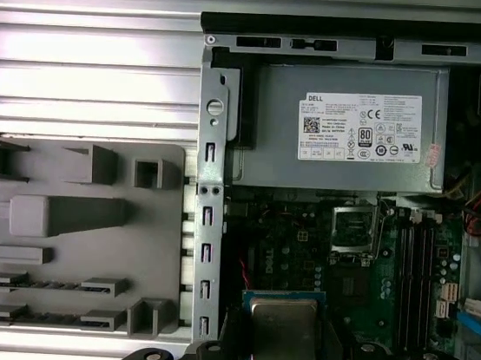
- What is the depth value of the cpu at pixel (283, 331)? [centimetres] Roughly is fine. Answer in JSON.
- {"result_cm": 15}
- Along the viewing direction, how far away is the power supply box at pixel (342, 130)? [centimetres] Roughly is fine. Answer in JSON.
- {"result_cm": 22}
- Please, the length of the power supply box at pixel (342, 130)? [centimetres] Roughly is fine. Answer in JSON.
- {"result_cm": 12}
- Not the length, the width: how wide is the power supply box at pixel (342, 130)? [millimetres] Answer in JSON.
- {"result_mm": 78}
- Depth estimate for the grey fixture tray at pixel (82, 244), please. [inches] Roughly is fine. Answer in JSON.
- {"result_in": 15}
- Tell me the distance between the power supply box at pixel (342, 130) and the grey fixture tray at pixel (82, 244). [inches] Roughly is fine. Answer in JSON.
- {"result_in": 12}
